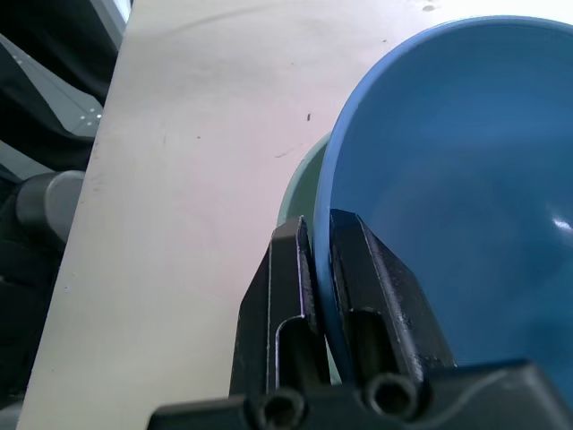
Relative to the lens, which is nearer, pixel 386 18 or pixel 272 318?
pixel 272 318

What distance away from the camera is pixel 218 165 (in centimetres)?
22.7

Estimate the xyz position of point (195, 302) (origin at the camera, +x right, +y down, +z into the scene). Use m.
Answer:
(-0.047, 0.048, 0.191)

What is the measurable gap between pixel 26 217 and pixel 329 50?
31.7 centimetres

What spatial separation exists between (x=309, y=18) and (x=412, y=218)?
235 mm

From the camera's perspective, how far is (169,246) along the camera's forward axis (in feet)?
0.688

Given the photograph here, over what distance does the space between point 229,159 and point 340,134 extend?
0.158 meters

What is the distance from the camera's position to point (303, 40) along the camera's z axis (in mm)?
282

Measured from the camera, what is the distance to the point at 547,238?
143 millimetres

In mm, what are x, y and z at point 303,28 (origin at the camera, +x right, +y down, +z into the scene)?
(17, -153, 289)

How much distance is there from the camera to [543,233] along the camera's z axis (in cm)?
14.3

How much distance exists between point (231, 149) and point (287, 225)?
0.525 feet

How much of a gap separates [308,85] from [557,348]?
21.3cm

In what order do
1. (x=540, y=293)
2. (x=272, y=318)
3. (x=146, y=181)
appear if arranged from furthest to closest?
1. (x=146, y=181)
2. (x=540, y=293)
3. (x=272, y=318)

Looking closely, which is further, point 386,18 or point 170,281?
point 386,18

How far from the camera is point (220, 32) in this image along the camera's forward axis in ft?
0.926

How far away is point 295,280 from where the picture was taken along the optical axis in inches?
2.66

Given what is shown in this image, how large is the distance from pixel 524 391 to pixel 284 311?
36 millimetres

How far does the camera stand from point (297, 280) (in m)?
0.068

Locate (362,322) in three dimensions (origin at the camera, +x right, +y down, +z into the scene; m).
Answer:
(0.014, 0.019, 0.061)

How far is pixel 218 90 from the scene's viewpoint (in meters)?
0.256

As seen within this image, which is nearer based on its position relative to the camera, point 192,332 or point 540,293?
point 540,293

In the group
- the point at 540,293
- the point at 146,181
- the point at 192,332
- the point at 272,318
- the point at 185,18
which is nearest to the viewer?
the point at 272,318
